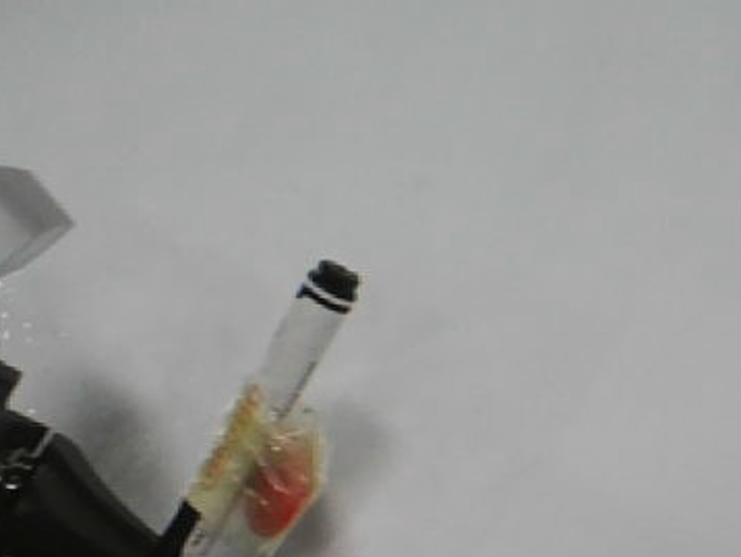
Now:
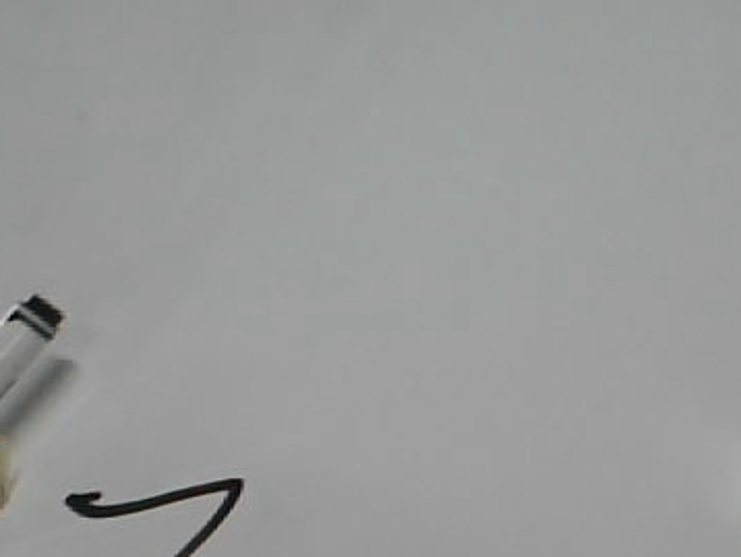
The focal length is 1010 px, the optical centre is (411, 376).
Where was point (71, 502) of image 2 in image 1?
out of view
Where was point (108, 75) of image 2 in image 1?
[449, 119]
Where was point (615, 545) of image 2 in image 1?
out of view
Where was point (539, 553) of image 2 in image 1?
out of view
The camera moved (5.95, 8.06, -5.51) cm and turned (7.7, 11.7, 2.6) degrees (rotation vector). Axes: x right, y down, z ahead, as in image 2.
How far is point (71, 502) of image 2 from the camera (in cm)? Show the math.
Same point in image 1: out of view, so can't triangulate
Estimated depth ≈ 30.6 cm
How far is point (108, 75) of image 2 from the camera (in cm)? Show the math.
Same point in image 1: (449, 119)
Lens distortion: small
Without the rotation = (449, 119) rotated by (-7.7, -11.7, -2.6) degrees = (234, 261)
Parallax in y = 261 − 75 = 186 px
Pixels from centre = 261 − 376 = -115 px
Depth = (focal length × move down − pixels from centre × move ahead) ÷ parallax = (1010 × 8.06 − (-115) × (-5.51)) ÷ 186 = (8140.6 − 633.65) ÷ 186 = 7506.95 ÷ 186 = 40.4 cm
